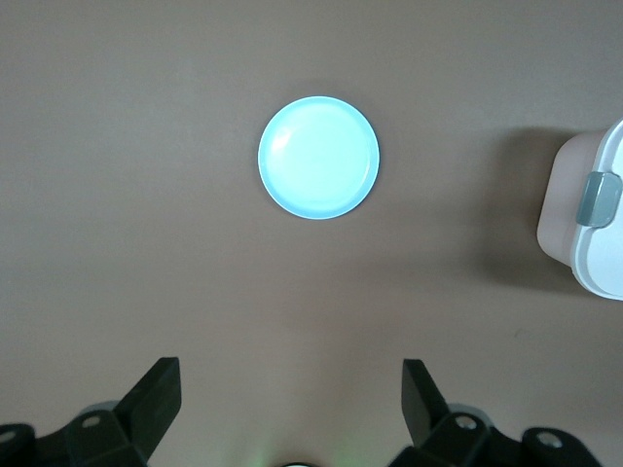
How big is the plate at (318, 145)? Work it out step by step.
True size ≈ 18.5 cm
Edge pixels: (318, 96), (318, 219)
Size in pixels = 219 - 96 = 123 px
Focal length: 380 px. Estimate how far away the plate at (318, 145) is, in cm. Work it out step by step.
Distance = focal length × true size / size in pixels = 380 × 18.5 / 123 = 57.2 cm
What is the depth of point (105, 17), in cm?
56.1
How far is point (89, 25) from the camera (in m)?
0.564
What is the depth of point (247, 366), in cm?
66.7
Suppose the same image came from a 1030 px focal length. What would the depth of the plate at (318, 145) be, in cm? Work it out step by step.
Distance = focal length × true size / size in pixels = 1030 × 18.5 / 123 = 154.9 cm
